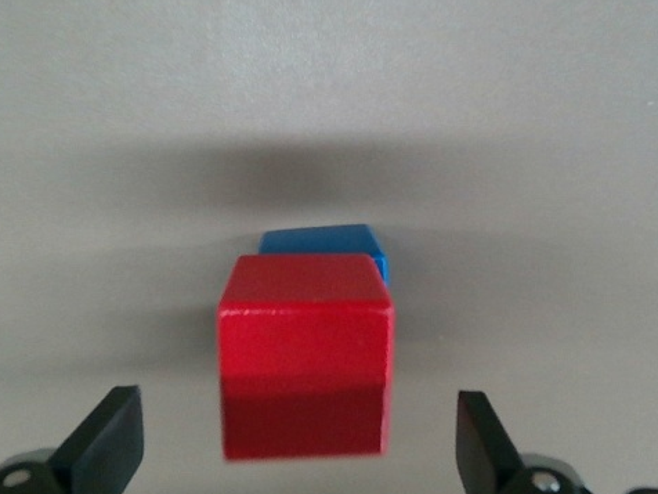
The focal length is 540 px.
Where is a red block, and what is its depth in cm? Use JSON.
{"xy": [306, 321], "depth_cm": 14.9}
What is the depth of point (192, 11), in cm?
21.8
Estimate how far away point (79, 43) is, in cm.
21.7
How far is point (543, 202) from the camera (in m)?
0.245
